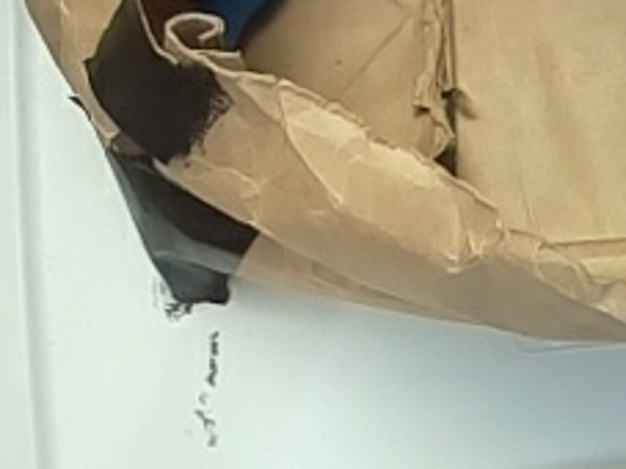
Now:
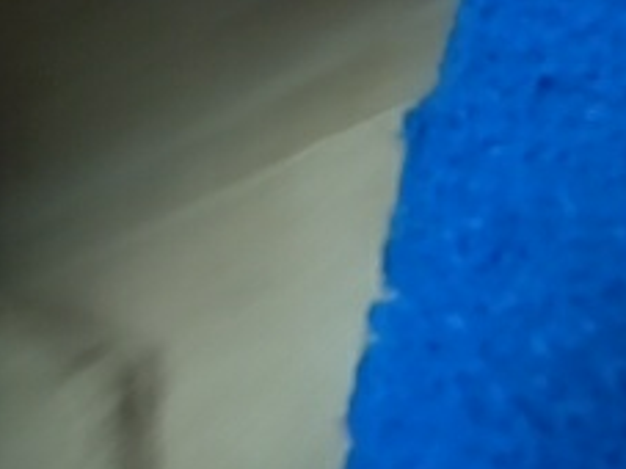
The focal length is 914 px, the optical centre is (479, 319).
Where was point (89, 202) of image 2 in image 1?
out of view
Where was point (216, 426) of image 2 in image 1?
out of view
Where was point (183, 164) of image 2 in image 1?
out of view
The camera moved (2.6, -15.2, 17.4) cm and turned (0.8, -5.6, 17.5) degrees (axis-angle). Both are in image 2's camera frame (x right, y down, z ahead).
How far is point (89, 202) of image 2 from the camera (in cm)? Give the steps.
Match in image 1: out of view, so can't triangulate
Depth: about 12.8 cm
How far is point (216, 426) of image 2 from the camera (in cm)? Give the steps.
Match in image 1: out of view, so can't triangulate
Depth: about 12.4 cm
